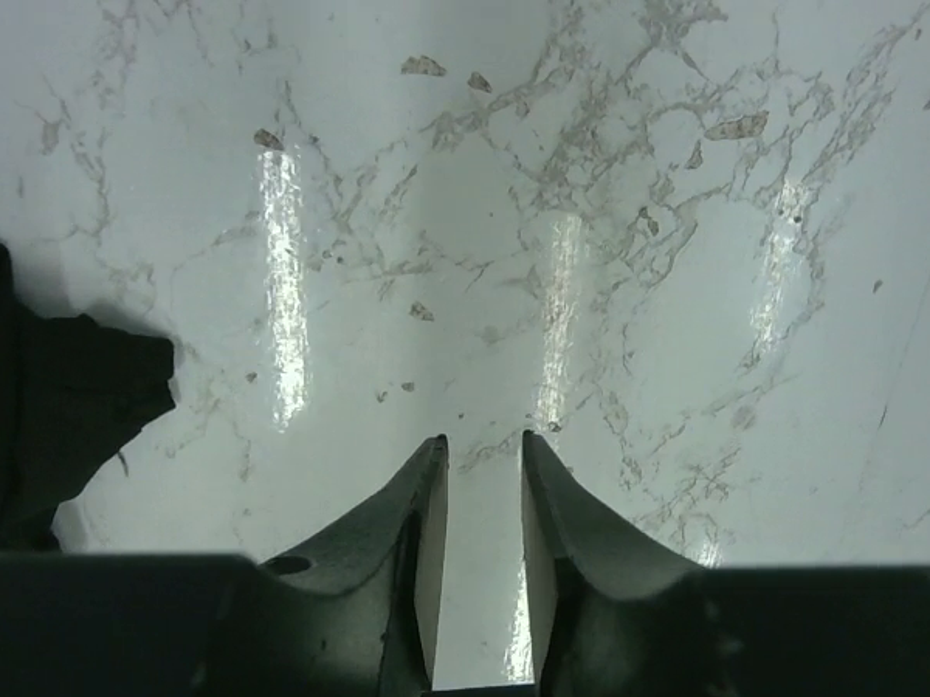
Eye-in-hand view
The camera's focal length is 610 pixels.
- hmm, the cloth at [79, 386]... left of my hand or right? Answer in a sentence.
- Compared with the jaws, the cloth at [79, 386] is off to the left.
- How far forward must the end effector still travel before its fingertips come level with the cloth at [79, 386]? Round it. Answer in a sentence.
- Measured along the approach axis, the fingertips are short of the cloth at [79, 386] by 6 centimetres.
